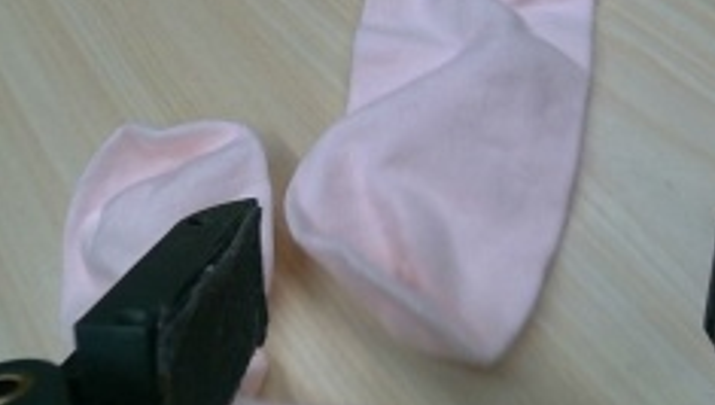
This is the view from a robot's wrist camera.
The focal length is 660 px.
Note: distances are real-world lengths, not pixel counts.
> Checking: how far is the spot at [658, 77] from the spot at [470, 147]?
Approximately 6.1 centimetres.
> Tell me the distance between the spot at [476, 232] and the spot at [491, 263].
Straight line: 1.0 centimetres.
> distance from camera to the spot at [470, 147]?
That's 18.1 centimetres.
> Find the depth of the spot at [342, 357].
I'd estimate 17.5 centimetres.
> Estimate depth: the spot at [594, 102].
It's about 18.7 centimetres away.
